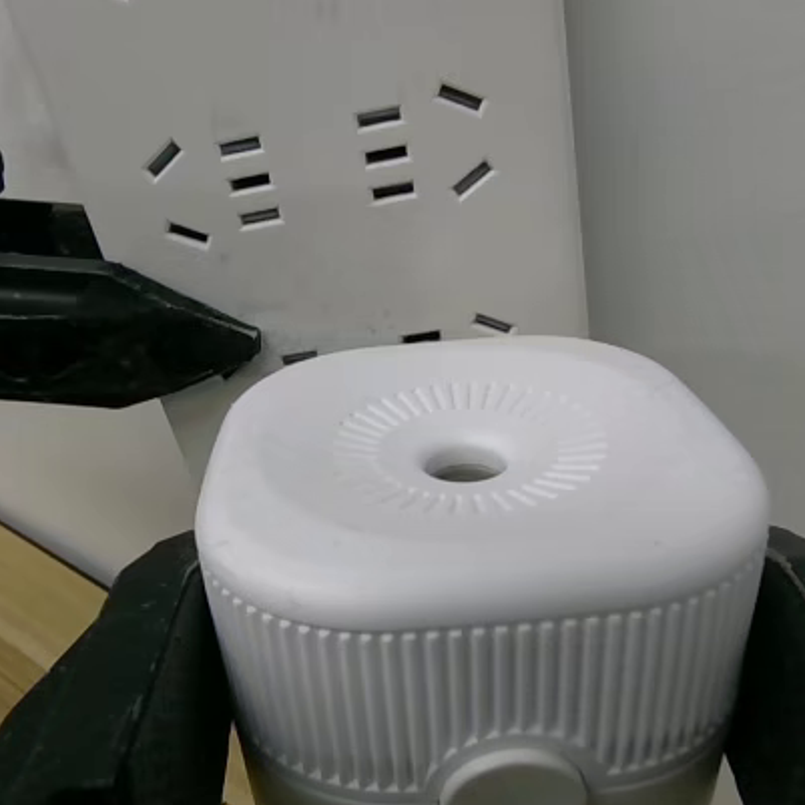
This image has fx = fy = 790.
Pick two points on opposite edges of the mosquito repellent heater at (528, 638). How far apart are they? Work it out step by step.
Real span ≈ 4.9 cm
Endpoints: (217, 638), (747, 638)
Span in pixels = 747 − 217 = 530 px
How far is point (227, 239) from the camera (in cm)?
13.2
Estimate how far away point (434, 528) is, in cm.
7.0
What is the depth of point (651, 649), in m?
0.07
